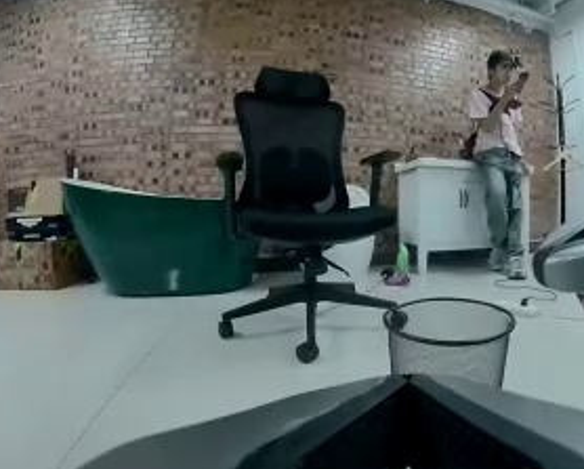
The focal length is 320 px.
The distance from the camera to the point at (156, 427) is 681 mm.
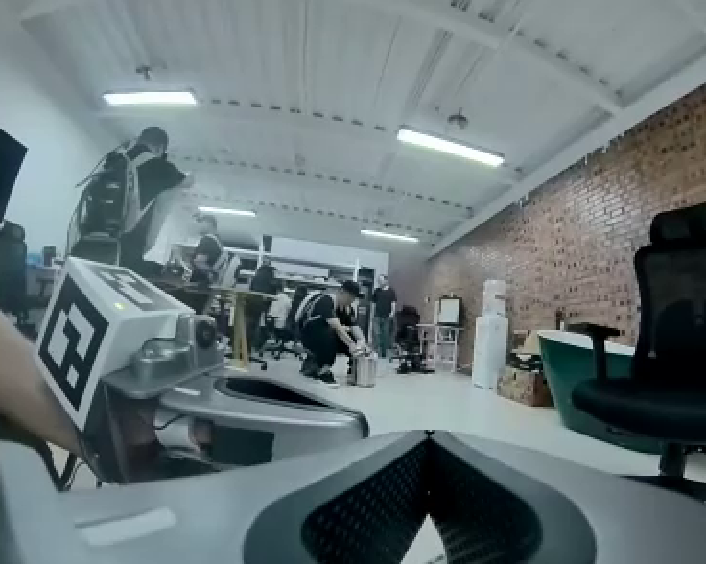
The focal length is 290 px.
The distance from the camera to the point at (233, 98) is 3181 mm.
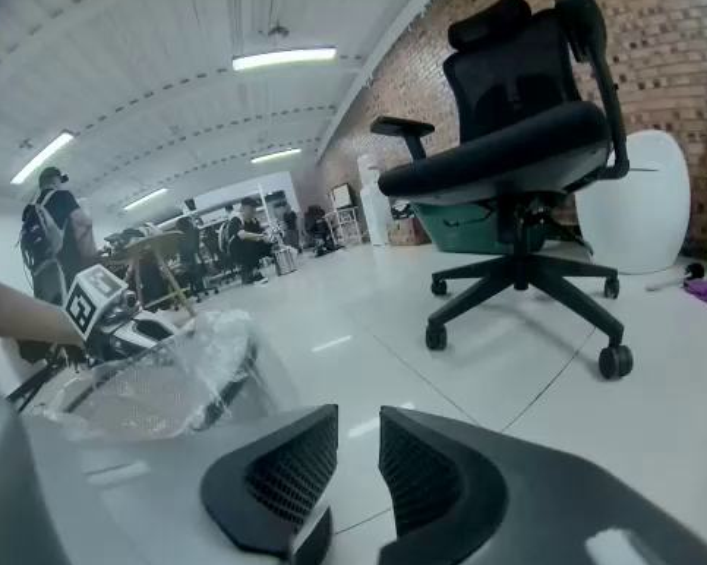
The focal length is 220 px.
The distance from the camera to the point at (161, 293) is 2670 mm.
